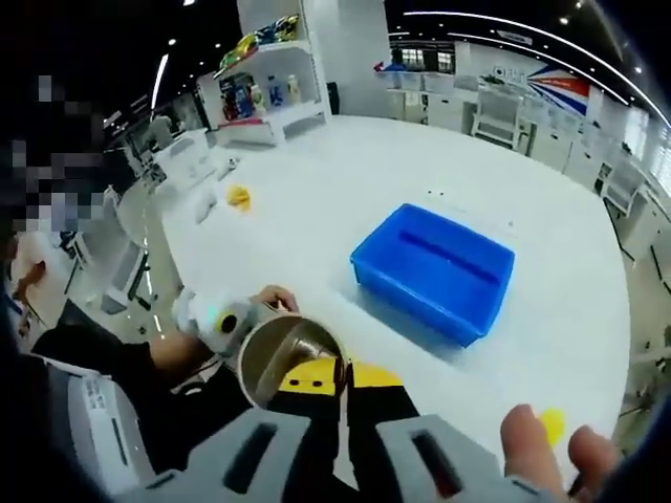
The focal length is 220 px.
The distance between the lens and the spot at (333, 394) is 74 millimetres.
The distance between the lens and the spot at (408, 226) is 423 millimetres.
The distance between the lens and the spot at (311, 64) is 835 millimetres.
